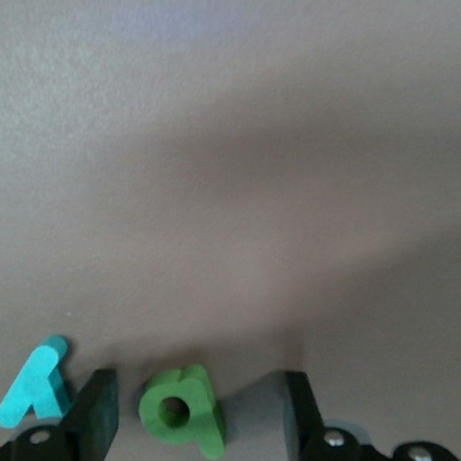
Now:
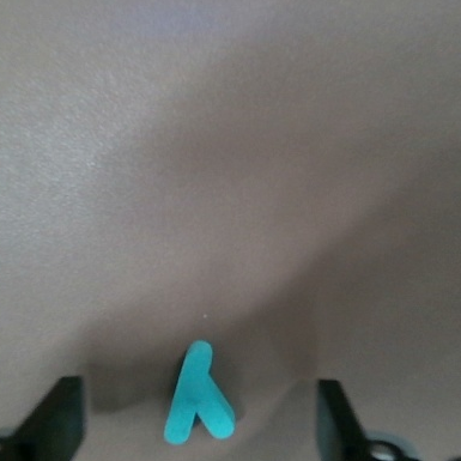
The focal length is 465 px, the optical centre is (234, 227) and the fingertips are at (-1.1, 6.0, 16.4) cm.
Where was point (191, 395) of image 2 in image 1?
[31, 386]
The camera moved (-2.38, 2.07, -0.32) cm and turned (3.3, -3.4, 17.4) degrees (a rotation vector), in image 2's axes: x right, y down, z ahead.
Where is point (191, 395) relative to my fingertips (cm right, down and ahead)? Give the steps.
Match in image 1: (31, 386)
Lens distortion: small
With the camera's turn undone = (31, 386) rotated by (-3.3, 3.4, -17.4) degrees = (119, 463)
Parallax in x = 119 - 191 = -72 px
Pixels from centre = 119 - 234 = -115 px
Depth = (focal length · move right - pixels from centre · move ahead) / parallax = (465 · (-2.38) - (-115) · (-0.32)) / (-72) = (-1106.7 - 36.8) / (-72) = -1143.5 / (-72) = 15.9 cm
Right of the camera = (x - centre x) · depth / focal length = (191 - 234) · 15.9 / 465 = -1.5 cm
Down from the camera = (y - centre y) · depth / focal length = (395 - 227) · 15.9 / 465 = 5.7 cm
Offset = (right, down, depth) - fingertips = (-1.5, 5.7, 15.9) - (-1.1, 6.0, 16.4) = (-0.4, -0.3, -0.5) cm
Between the fingers? yes
